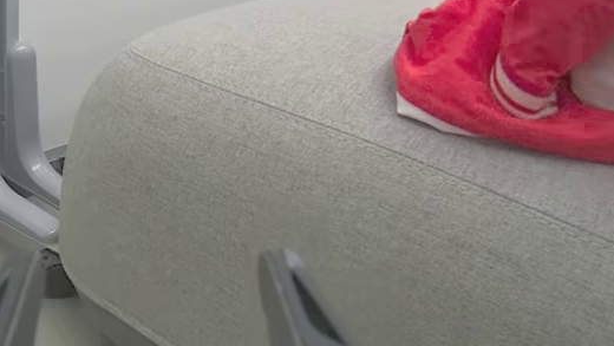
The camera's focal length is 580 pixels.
I'd like to know which is nearer the camera: the surface at (228,11) or the seat at (476,314).
1. the seat at (476,314) 2. the surface at (228,11)
=> 1
I'd like to know which is nearer the camera: the surface at (49,190) or the surface at (404,255).
1. the surface at (404,255) 2. the surface at (49,190)
=> 1
I'd like to know which is nearer the camera: the surface at (459,182) or the surface at (8,10).
1. the surface at (8,10) 2. the surface at (459,182)
=> 2
